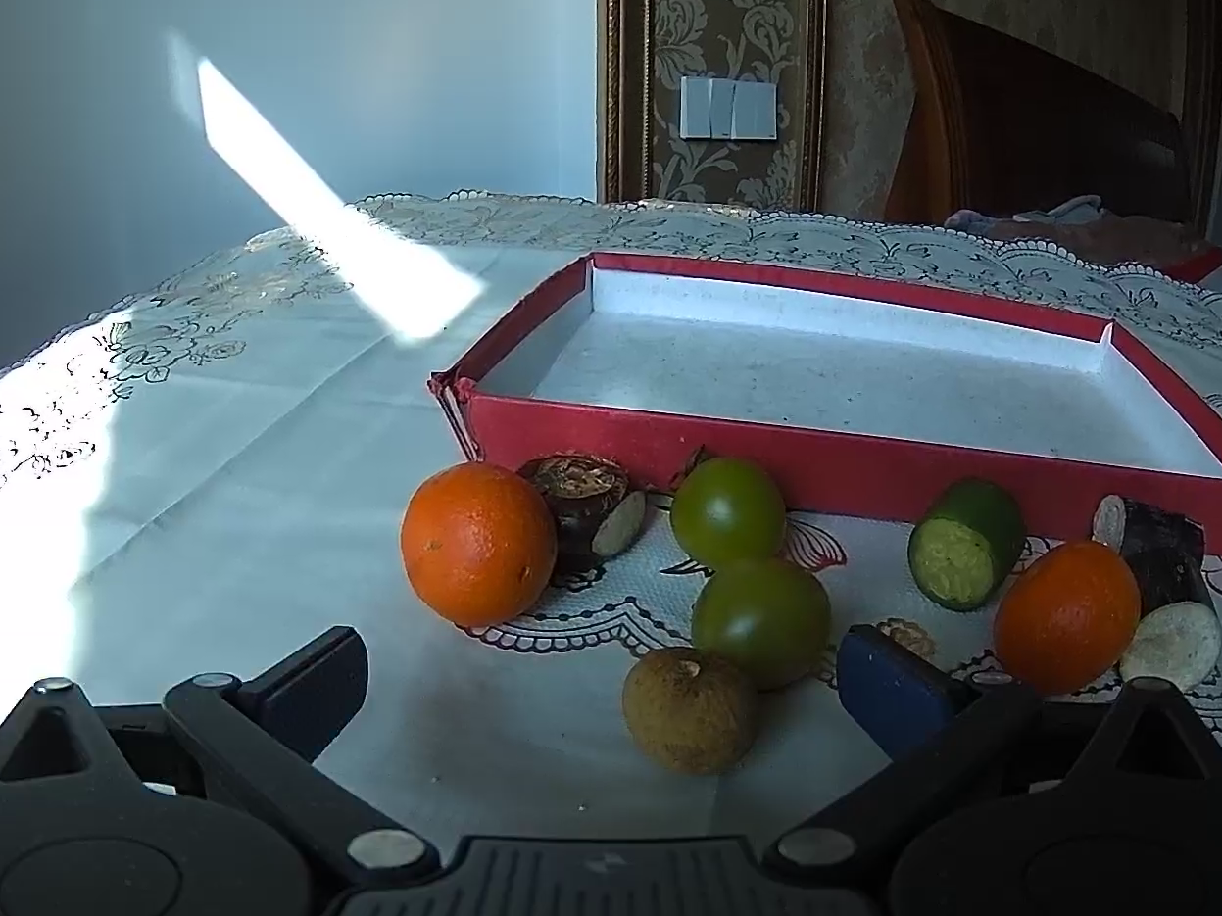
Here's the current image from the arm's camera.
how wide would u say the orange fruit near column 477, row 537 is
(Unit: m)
0.041 m
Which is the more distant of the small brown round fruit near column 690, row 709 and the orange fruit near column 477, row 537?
The orange fruit
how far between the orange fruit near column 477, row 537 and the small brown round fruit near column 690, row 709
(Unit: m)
0.068 m
